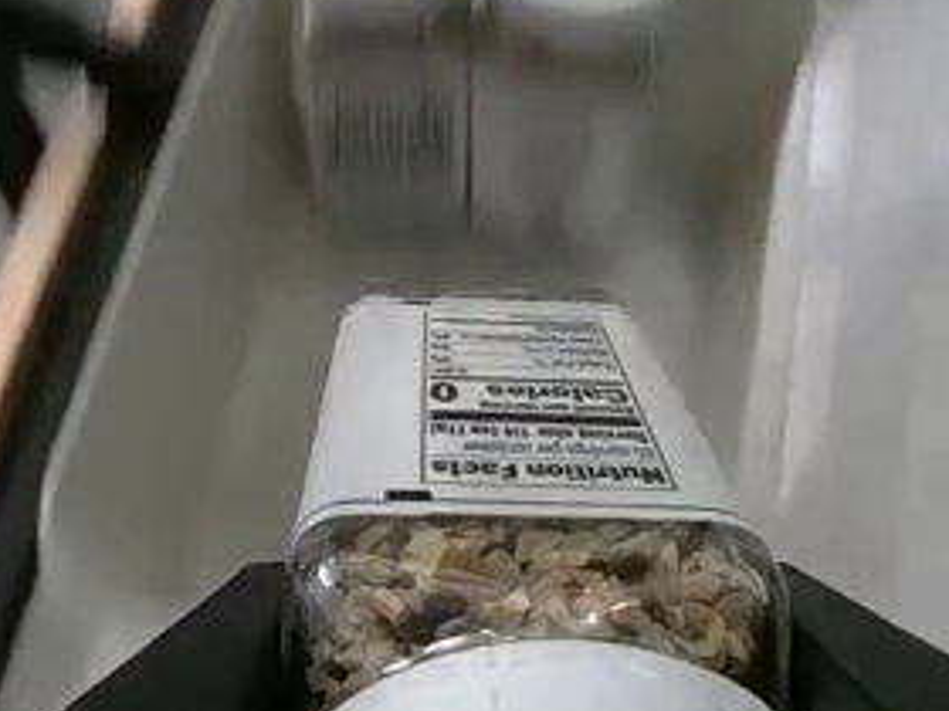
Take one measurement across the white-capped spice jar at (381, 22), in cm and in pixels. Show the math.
True size ≈ 3.9 cm
Edge pixels: (296, 22), (469, 22)
Apparent size = 469 - 296 = 173 px
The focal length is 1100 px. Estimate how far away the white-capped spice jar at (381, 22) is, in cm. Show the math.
Distance from the camera = focal length × true size / apparent size = 1100 × 3.9 / 173 = 24.8 cm
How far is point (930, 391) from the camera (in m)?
0.299
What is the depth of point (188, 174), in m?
0.257
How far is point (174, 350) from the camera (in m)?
0.265
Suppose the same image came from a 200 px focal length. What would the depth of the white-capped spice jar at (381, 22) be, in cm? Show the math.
Distance from the camera = focal length × true size / apparent size = 200 × 3.9 / 173 = 4.5 cm
